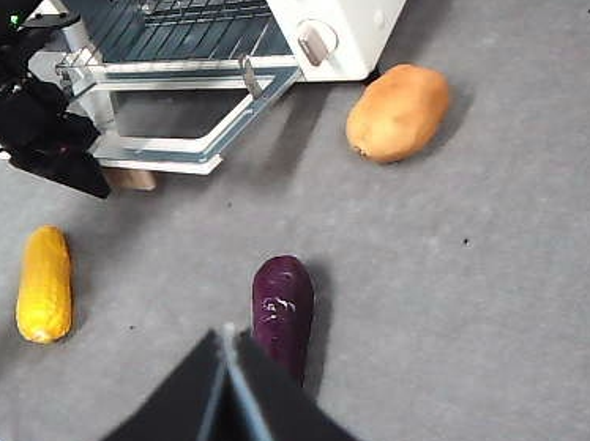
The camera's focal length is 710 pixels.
[request] If the potato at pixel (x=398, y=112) is tapped gently on its right side as the camera sees it, so it shifts a bit, are the eggplant and the potato further apart or closer together afterwards?
[reply] Closer together
[request] Which direction, left or right, in the camera's frame, would you tell someone to slide the gripper so it sits level with the potato side to side?
[reply] Right
